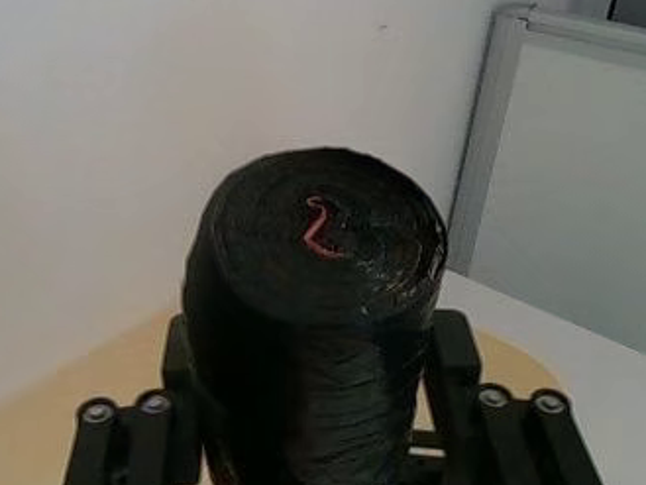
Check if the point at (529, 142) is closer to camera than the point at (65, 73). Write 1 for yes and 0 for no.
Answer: 0
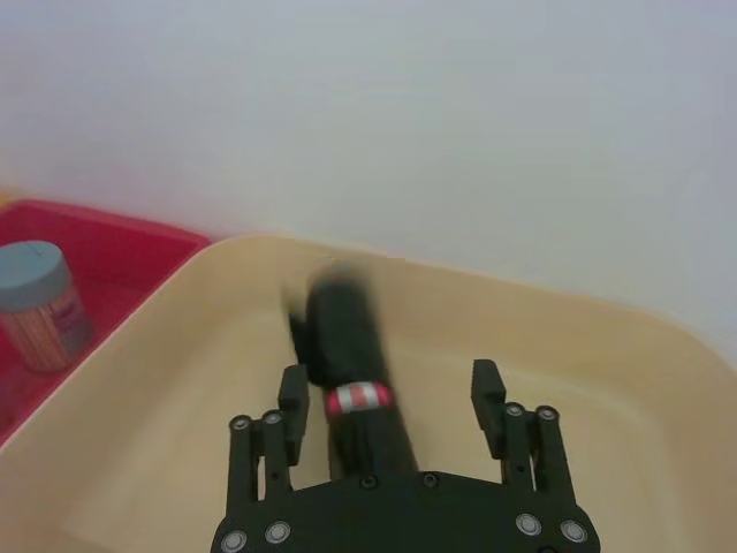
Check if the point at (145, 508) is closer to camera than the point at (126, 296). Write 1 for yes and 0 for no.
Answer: 1
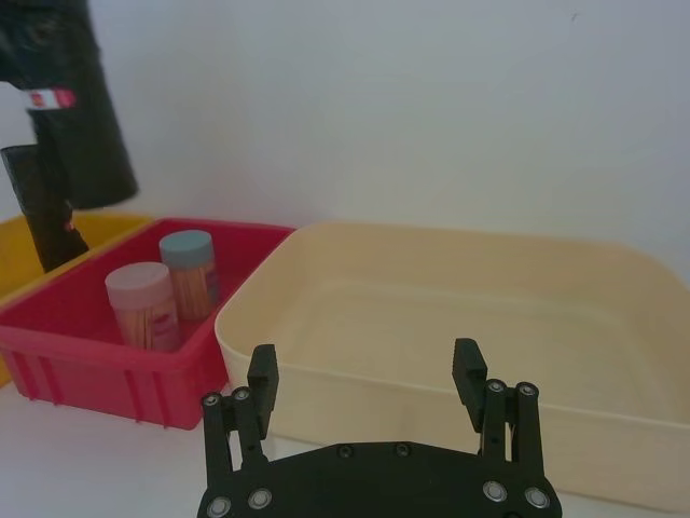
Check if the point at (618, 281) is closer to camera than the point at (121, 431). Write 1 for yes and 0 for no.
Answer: 0
